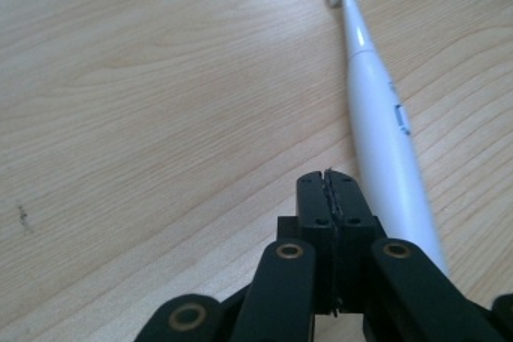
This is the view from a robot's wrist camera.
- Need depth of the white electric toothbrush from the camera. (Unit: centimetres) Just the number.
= 13.3
